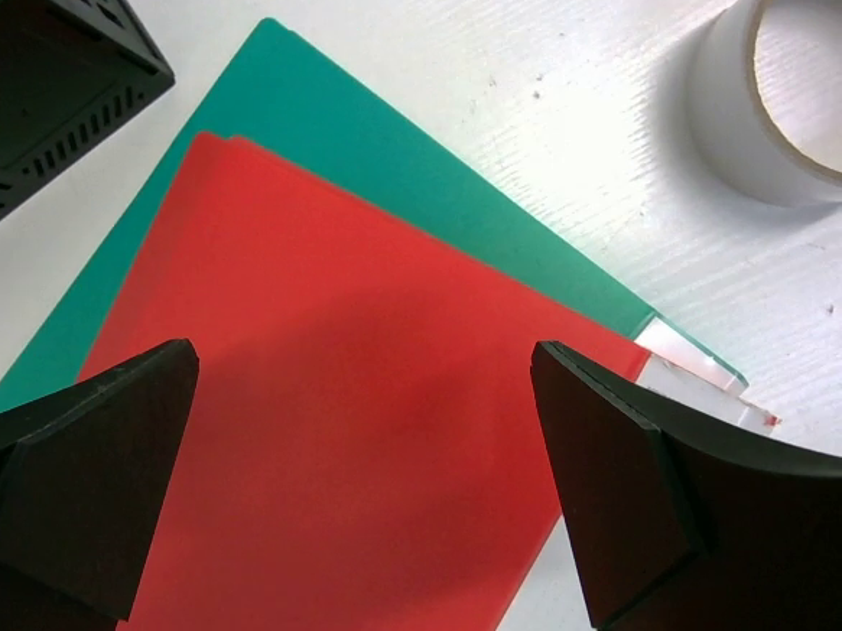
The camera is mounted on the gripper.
Question: Tearing strips off a print of this image starting at its top, which of the red folder near (361, 485) or the green folder near (282, 96) is torn away first?
Answer: the green folder

Question: If I nudge the tape roll away from the red folder near (361, 485), which way does it travel in the photo, left or right?
Answer: right

Question: Suppose the right side of the image were blacked out. Would the tape roll be hidden?
Answer: yes

Question: If the photo were a map with north at the top, would the tape roll be south of the red folder near (361, 485)?
Answer: no

Question: With the gripper at the image centre, which of its sides is more likely to bump the green folder near (282, 96), right or left?
Answer: left

